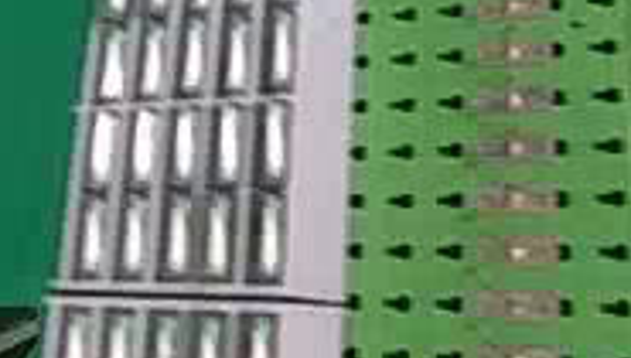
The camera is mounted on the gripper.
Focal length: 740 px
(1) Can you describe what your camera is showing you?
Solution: I see a blurry close-up of a light gray block with rows of bright, narrow rectangular slots on the left. To its right is a bright green panel with rows of black marks and a column of small brownish rectangles. A darker green area fills the far left.
(2) Depth reading at the point at (168, 223)? Give it in m. Number only.
Solution: 0.644
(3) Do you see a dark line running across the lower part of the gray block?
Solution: Yes, a thin dark line crosses the lower part of the gray block.
(4) Can you tell how far the point at (322, 127) is from the camera? Give it in m. Number only.
Solution: 0.681
(5) the depth at the point at (172, 179)? Give it in m. Number only.
Solution: 0.644
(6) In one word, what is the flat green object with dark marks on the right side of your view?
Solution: Panel
